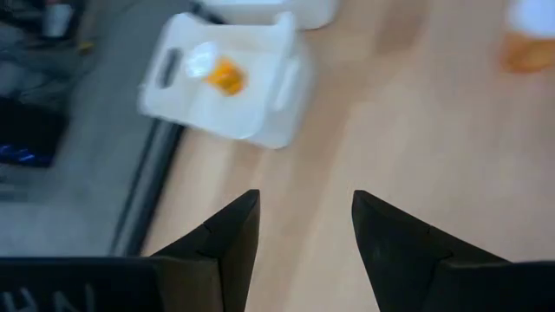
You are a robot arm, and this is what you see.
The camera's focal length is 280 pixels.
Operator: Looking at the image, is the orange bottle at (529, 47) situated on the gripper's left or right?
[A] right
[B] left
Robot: [A]
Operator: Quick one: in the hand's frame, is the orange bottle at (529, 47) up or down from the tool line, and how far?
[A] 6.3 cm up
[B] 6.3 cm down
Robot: [A]
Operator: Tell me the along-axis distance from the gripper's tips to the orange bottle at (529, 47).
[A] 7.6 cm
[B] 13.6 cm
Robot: [B]
